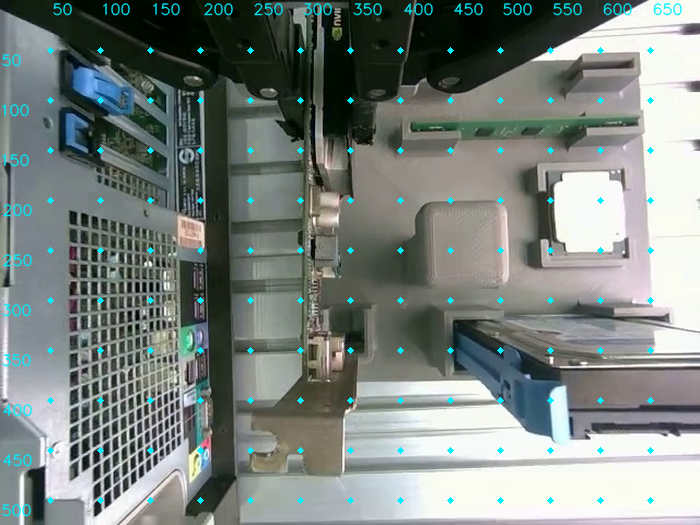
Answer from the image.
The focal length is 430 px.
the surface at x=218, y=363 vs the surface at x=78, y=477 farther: surface at x=218, y=363
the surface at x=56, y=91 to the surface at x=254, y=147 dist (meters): 0.156
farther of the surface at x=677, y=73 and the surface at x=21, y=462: surface at x=677, y=73
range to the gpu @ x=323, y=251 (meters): 0.149
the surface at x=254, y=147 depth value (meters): 0.295
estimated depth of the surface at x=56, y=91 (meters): 0.144
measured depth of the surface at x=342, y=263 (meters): 0.284
